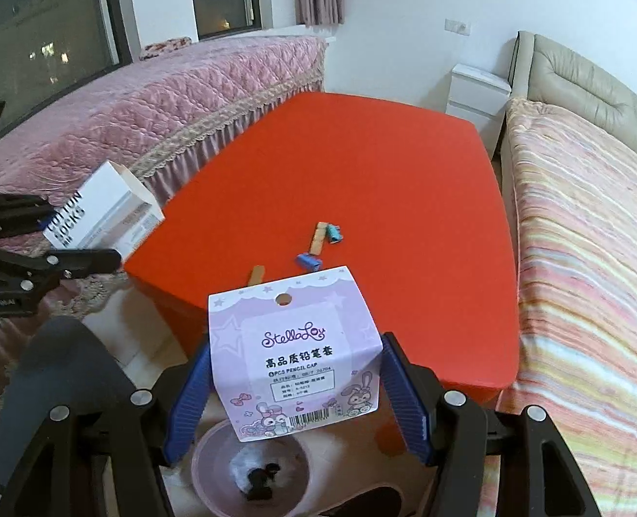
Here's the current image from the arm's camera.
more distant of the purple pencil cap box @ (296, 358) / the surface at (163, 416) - The purple pencil cap box @ (296, 358)
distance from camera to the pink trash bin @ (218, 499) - 39.2 cm
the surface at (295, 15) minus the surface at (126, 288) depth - 94.0 cm
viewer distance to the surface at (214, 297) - 12.3 cm
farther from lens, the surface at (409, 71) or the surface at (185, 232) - The surface at (409, 71)
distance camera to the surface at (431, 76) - 166.8 cm
